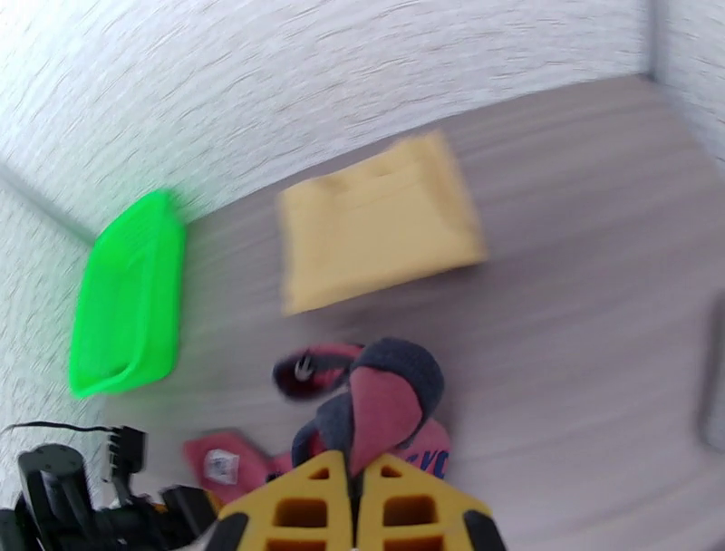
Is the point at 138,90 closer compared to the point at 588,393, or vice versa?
the point at 588,393

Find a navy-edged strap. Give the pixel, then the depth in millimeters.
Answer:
(386, 402), 97 millimeters

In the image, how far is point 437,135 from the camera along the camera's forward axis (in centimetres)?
52.7

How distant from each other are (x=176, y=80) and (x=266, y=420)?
1.625 feet

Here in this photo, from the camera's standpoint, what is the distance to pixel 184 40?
40.1cm

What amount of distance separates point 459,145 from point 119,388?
0.65 m

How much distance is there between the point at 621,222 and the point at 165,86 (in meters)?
0.65

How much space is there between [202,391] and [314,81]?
474 millimetres

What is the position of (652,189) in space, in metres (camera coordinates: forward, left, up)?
(0.353, -0.365, 0.112)

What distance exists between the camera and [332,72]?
48.7 cm

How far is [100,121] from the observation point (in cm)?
48.1

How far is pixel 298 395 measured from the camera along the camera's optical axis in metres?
0.42

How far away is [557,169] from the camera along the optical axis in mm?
425

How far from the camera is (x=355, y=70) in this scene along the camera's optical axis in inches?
19.11

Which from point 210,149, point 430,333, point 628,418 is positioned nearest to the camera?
point 628,418

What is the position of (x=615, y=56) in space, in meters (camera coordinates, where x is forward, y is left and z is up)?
(0.424, -0.423, 0.369)

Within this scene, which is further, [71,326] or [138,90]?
[71,326]

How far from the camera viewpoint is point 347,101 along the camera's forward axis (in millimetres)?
532
